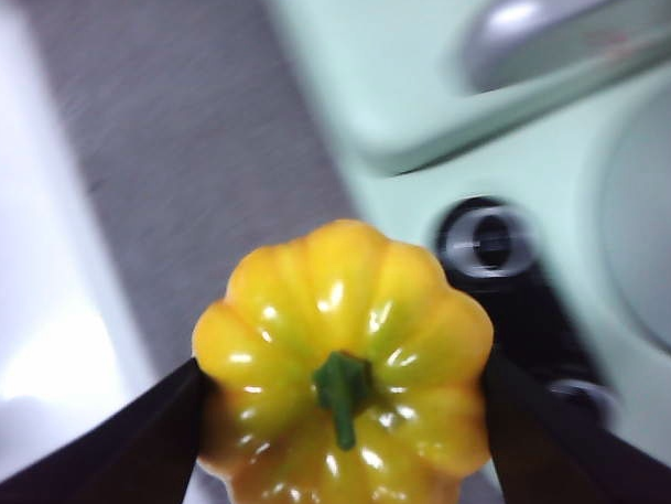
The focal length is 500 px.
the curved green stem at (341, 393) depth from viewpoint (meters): 0.107
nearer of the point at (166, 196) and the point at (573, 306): point at (573, 306)
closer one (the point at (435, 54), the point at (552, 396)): point at (552, 396)
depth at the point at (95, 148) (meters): 0.310
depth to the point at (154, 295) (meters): 0.297
